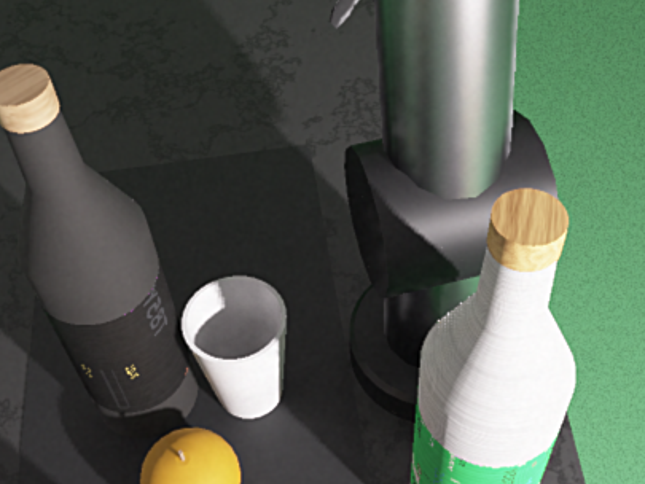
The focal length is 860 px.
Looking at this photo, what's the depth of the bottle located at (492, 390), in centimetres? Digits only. 39.7
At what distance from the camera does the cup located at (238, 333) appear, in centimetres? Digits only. 62.3
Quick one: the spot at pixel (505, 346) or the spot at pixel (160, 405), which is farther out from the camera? spot at pixel (160, 405)
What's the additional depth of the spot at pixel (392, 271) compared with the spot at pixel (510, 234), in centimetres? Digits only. 14.1
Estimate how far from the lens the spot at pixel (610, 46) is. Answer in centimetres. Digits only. 196.4
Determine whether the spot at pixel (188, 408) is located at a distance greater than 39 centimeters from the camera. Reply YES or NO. YES.
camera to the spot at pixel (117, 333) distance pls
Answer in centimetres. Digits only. 51.1
